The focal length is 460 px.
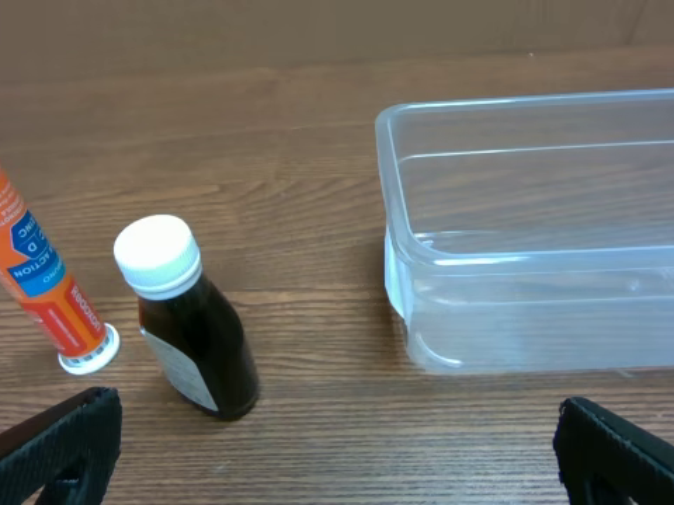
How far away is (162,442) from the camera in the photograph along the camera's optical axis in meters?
0.23

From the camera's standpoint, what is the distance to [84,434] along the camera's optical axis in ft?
0.27

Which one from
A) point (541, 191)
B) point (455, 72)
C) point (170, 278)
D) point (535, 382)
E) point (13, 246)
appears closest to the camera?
point (170, 278)

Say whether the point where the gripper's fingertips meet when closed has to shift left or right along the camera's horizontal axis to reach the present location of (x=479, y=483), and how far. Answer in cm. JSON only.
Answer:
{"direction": "right", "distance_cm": 6.7}

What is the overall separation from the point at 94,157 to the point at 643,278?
1.469ft

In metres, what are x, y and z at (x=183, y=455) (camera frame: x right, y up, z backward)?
(-0.077, -0.101, -0.226)

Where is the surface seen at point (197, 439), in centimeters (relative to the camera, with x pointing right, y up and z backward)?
(-7.1, -9.5, -23.1)

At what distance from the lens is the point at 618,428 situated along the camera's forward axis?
3.02 inches

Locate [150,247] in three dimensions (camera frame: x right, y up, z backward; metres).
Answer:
(-0.070, 0.002, -0.171)

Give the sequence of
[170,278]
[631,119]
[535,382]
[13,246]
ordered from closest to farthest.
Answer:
1. [170,278]
2. [13,246]
3. [535,382]
4. [631,119]

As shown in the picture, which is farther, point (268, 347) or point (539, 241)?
point (539, 241)

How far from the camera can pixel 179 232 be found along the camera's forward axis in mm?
177

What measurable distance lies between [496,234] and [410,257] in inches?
6.49

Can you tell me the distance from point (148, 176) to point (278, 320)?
0.21 meters

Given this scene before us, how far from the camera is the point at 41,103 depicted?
528 mm

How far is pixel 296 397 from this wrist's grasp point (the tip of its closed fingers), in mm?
158

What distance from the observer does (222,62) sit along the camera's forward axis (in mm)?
566

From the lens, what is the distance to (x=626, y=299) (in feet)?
0.66

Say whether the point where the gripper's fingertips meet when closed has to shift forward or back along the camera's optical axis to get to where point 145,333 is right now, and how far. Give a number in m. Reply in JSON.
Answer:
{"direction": "forward", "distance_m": 0.103}

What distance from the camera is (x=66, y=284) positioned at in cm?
23.0

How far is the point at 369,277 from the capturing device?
1.003 feet

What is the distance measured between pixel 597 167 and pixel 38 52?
626mm

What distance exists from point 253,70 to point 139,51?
14.1 centimetres

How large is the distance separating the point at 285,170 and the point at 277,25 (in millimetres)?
239

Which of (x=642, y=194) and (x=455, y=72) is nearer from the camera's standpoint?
(x=642, y=194)

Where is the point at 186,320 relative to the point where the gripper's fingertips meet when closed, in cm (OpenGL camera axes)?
(-6.1, 0.6, -9.2)

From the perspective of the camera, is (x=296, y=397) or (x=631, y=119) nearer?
(x=296, y=397)
